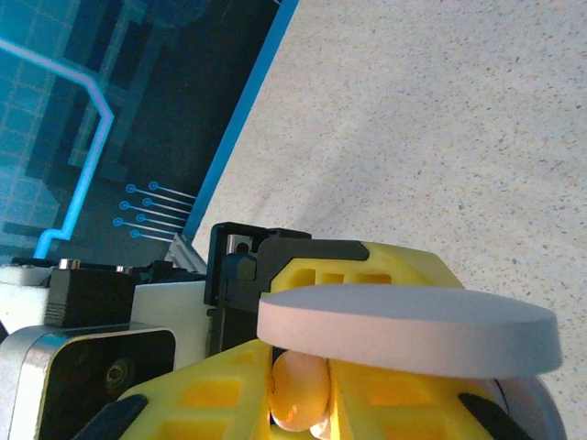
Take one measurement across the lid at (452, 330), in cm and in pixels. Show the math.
Actual size ≈ 5.3 cm
Endpoints: (258, 308), (559, 342)
Apparent size = sqrt((559 - 258)^2 + (342 - 308)^2) = 303 px
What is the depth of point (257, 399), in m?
0.064
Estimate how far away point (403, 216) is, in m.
0.405
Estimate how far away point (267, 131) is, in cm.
63.0
